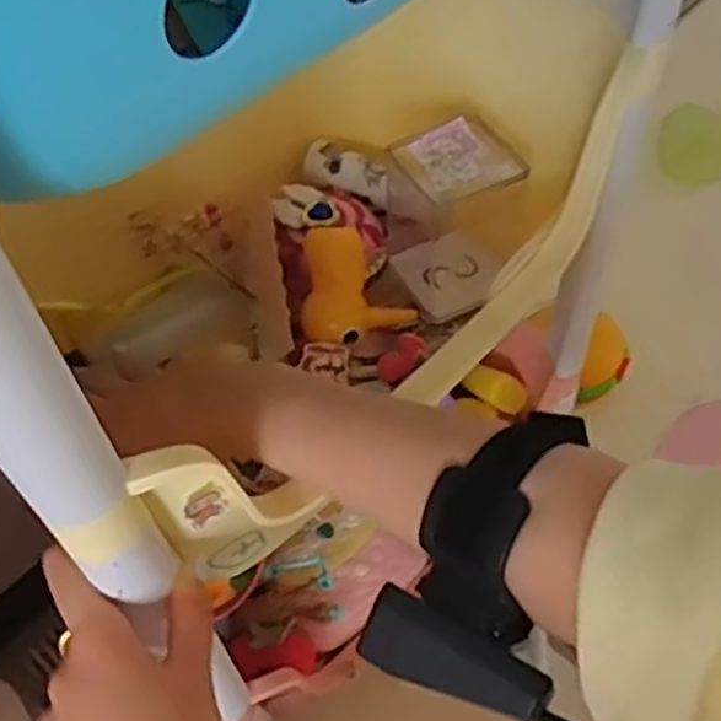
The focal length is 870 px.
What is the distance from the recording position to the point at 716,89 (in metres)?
1.181

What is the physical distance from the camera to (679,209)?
1148 mm

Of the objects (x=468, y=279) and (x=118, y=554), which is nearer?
(x=118, y=554)

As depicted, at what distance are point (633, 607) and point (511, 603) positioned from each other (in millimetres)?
70

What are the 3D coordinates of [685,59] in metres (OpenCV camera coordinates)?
(0.440, -0.407, 1.188)

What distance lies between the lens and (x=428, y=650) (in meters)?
0.322

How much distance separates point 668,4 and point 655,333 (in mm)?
812

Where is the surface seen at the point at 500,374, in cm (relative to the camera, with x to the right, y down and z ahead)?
(11.3, 1.1, 70.7)

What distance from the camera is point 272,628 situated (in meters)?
0.604

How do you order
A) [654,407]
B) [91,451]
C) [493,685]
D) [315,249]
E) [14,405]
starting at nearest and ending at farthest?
[14,405]
[91,451]
[493,685]
[315,249]
[654,407]

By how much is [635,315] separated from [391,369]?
2.393ft

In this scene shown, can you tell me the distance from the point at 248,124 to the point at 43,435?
0.436 meters

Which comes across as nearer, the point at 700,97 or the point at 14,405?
the point at 14,405

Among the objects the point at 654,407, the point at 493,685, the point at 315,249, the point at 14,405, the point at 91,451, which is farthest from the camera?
the point at 654,407

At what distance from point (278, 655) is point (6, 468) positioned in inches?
14.36

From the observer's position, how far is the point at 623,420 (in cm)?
119.4

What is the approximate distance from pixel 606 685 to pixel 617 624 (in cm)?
2.1

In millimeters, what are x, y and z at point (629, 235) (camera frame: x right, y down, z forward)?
(354, -165, 1156)

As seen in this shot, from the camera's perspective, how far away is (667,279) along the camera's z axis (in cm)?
115.3

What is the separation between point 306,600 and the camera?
0.629 metres

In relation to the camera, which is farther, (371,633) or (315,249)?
(315,249)

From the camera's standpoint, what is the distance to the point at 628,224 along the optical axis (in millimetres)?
1152

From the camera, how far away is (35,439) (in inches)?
10.33
